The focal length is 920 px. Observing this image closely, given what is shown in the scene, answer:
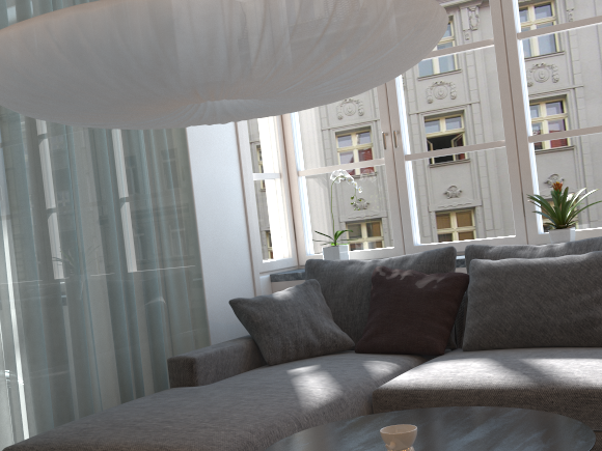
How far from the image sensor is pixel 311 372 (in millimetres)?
3850

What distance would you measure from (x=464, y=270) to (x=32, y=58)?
111 inches

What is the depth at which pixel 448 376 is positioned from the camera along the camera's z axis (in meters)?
3.51

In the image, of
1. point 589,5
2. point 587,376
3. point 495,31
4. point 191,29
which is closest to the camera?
point 191,29

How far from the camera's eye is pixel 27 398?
3.57 meters

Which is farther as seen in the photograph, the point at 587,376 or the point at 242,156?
the point at 242,156

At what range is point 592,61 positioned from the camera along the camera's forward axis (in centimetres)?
5796

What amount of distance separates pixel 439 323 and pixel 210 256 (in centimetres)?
127

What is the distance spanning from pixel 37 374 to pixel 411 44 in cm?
204

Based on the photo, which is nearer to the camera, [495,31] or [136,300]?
[136,300]

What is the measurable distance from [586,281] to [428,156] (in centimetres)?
142

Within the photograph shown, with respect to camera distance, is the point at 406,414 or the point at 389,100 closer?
the point at 406,414

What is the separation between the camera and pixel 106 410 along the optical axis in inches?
140

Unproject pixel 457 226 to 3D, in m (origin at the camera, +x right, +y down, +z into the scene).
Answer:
(10.71, 0.08, 63.35)

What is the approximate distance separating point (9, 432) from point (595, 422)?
2146 millimetres

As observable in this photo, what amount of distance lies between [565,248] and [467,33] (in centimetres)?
6050

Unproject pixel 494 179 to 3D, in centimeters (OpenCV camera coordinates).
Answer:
(1295, -305, 6190)

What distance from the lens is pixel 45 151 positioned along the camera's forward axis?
3.79 m

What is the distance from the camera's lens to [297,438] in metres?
2.56

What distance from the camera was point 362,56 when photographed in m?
2.49

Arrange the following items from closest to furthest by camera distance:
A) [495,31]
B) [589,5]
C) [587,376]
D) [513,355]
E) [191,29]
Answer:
[191,29]
[587,376]
[513,355]
[495,31]
[589,5]

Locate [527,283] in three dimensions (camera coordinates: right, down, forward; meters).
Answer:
(0.97, 0.25, 3.95)

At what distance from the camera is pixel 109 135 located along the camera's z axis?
414cm
